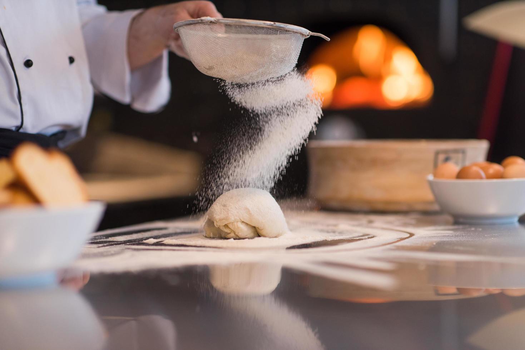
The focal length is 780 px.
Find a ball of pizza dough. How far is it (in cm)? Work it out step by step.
Location: (245, 215)
Edges: (207, 216), (283, 214)
Span in the image = √((283 - 207)² + (216 - 214)²) = 76 px
Physical span ≈ 11.2 cm
Distance = focal length × physical span / span in the image = 780 × 11.2 / 76 = 114.9 cm
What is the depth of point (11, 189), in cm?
80.3
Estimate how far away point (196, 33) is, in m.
1.161
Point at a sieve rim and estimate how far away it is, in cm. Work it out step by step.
Location: (251, 23)
Edges: (175, 23), (328, 38)
Span in the image = √((328 - 175)² + (38 - 23)²) = 154 px
Physical span ≈ 22.0 cm
Distance = focal length × physical span / span in the image = 780 × 22.0 / 154 = 111.4 cm
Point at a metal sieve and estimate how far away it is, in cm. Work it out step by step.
Location: (241, 47)
Edges: (182, 44), (328, 40)
Span in the image = √((328 - 182)² + (44 - 40)²) = 146 px
Physical span ≈ 21.6 cm
Distance = focal length × physical span / span in the image = 780 × 21.6 / 146 = 115.4 cm
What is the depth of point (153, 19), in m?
1.375
